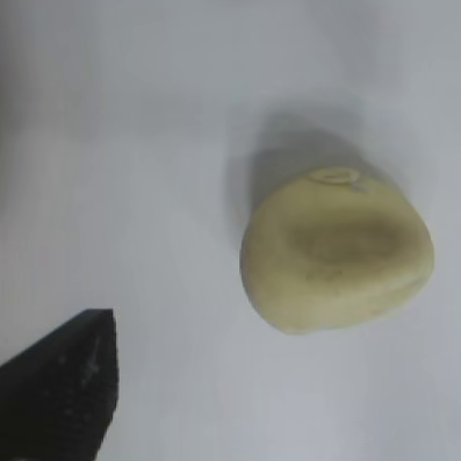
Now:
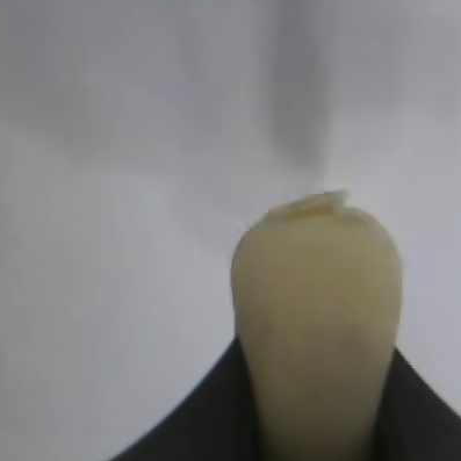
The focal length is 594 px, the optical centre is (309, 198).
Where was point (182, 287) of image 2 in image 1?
[204, 230]
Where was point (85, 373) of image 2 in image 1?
[118, 309]
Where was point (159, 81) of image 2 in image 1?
[189, 52]
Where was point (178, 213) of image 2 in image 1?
[201, 164]
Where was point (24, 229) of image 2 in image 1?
[72, 180]
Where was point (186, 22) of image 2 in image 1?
[212, 3]
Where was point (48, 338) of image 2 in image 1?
[87, 277]
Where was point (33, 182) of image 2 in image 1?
[81, 139]
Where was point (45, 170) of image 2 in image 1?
[92, 128]
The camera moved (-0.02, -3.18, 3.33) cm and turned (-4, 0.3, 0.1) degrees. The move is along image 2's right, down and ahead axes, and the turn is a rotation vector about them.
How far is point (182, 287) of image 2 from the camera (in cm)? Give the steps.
Same point in image 1: (204, 230)
Lens distortion: small
With the camera's turn undone = (204, 230) rotated by (4, -0.3, -0.1) degrees = (201, 189)
Disparity in y = 189 − 287 = -98 px
Pixels from centre = 189 − 198 = -9 px
Depth = (focal length × move down − pixels from centre × move ahead) / disparity = (594 × (-3.18) − (-9) × 3.33) / (-98) = (-1888.92 − (-29.97)) / (-98) = -1858.95 / (-98) = 19.0 cm
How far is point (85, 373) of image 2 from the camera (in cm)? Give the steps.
Same point in image 1: (118, 309)
Lens distortion: small
With the camera's turn undone = (118, 309) rotated by (4, -0.3, -0.1) degrees = (117, 267)
Disparity in y = 267 − 373 = -106 px
Pixels from centre = 267 − 198 = 69 px
Depth = (focal length × move down − pixels from centre × move ahead) / disparity = (594 × (-3.18) − 69 × 3.33) / (-106) = (-1888.92 − 229.77) / (-106) = -2118.69 / (-106) = 20.0 cm
